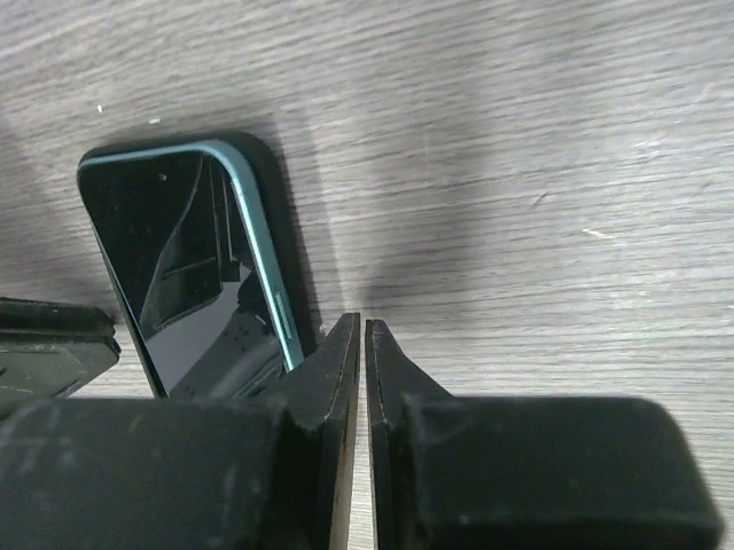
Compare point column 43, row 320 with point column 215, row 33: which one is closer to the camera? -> Point column 215, row 33 is closer to the camera.
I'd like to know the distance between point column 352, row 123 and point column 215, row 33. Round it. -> Around 5 cm, point to point.
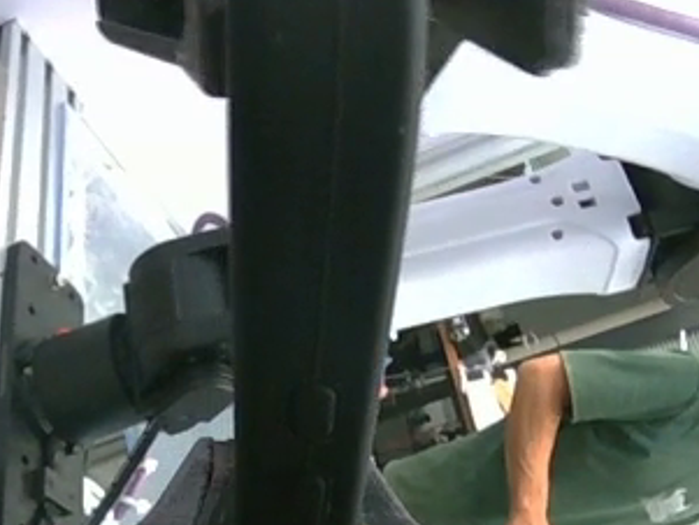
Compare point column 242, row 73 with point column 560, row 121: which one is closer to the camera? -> Point column 242, row 73 is closer to the camera.
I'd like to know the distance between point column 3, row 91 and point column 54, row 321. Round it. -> Around 18 cm, point to point.
